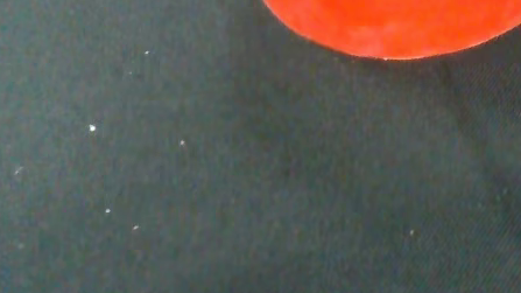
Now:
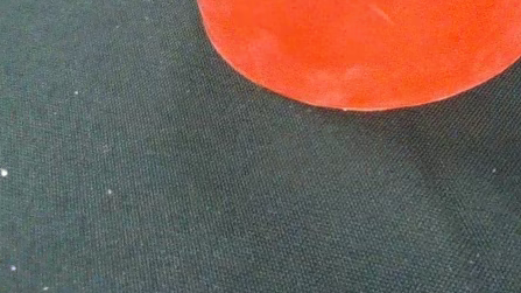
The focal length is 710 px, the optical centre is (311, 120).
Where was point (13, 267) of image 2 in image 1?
[107, 210]
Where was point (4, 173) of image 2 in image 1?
[92, 128]
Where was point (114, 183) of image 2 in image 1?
[186, 135]
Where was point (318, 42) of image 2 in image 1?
[357, 3]
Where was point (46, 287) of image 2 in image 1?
[136, 227]
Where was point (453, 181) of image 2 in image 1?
[485, 124]
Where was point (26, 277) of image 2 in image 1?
[119, 218]
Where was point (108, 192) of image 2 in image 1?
[181, 143]
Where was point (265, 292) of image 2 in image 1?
[318, 228]
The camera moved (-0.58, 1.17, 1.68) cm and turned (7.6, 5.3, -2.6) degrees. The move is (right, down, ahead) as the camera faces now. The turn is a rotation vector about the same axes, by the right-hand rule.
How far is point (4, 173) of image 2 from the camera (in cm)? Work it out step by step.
In image 1: (92, 128)
Lens distortion: small
With the camera's turn undone = (92, 128) rotated by (-7.6, -5.3, 2.6) degrees = (13, 213)
Disparity in y = 213 - 173 = 40 px
Pixels from centre = 213 - 120 = 93 px
Depth = (focal length · move down - pixels from centre · move ahead) / disparity = (710 · 1.17 - 93 · 1.68) / 40 = (830.7 - 156.24) / 40 = 674.46 / 40 = 16.9 cm
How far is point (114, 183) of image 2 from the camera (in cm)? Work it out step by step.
In image 1: (186, 135)
Lens distortion: small
With the camera's turn undone = (186, 135) rotated by (-7.6, -5.3, 2.6) degrees = (112, 224)
Disparity in y = 224 - 183 = 41 px
Pixels from centre = 224 - 120 = 104 px
Depth = (focal length · move down - pixels from centre · move ahead) / disparity = (710 · 1.17 - 104 · 1.68) / 41 = (830.7 - 174.72) / 41 = 655.98 / 41 = 16.0 cm
